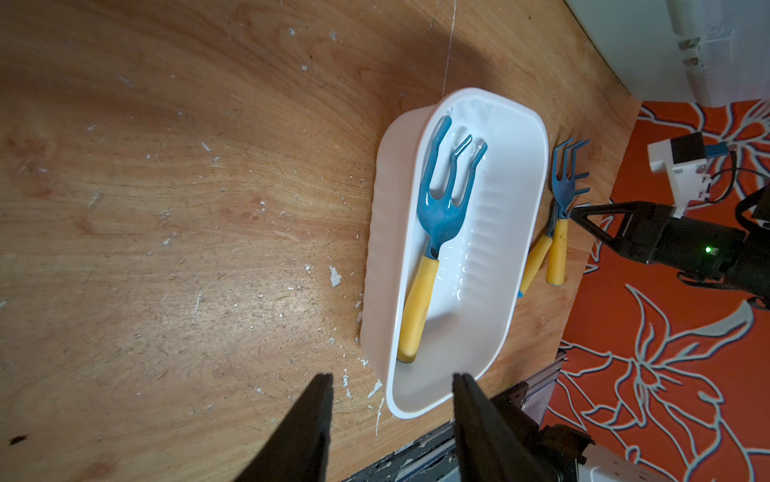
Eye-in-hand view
In this image, the shallow white plastic tub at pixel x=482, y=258 sits on the gripper's right.
The forward distance from the fingertips along the approach axis to the shallow white plastic tub is 195mm.
